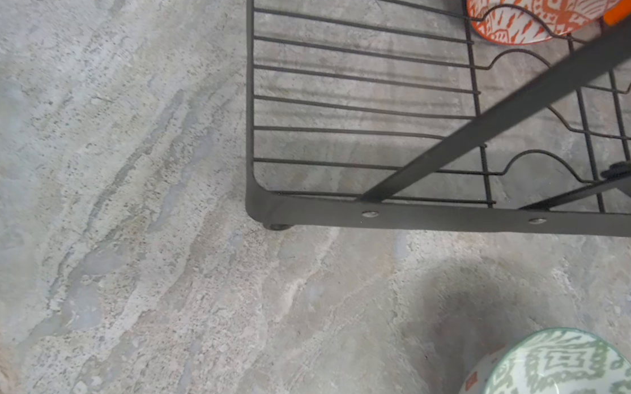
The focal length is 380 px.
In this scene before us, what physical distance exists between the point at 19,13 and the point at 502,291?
0.331 m

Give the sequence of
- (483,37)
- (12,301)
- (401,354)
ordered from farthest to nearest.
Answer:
(483,37) > (401,354) > (12,301)

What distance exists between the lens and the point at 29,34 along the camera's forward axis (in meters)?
0.210

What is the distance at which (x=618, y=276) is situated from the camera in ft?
0.928

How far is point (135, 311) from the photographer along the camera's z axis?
19.3 cm

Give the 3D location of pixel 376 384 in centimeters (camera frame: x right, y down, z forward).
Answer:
(3.5, 10.2, 21.8)

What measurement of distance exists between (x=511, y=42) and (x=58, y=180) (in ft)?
1.033

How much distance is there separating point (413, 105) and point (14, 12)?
0.244 meters

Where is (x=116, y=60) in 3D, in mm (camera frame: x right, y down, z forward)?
(-115, -73, 219)

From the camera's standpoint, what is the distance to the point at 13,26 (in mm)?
208

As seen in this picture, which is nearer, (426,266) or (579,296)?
(426,266)

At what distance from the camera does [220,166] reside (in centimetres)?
22.2

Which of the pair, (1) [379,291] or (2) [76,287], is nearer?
(2) [76,287]

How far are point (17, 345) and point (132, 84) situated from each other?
139 mm

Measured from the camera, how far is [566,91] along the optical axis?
9.0cm

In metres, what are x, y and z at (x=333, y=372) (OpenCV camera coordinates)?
(0.010, 0.094, 0.213)

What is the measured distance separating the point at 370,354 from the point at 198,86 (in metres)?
0.180

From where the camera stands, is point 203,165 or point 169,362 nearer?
point 169,362

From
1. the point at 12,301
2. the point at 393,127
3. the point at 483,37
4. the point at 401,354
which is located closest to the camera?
the point at 12,301

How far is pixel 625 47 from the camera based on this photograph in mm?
75

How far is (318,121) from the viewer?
0.804 ft

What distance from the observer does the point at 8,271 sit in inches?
7.17

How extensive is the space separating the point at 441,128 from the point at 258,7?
145 mm
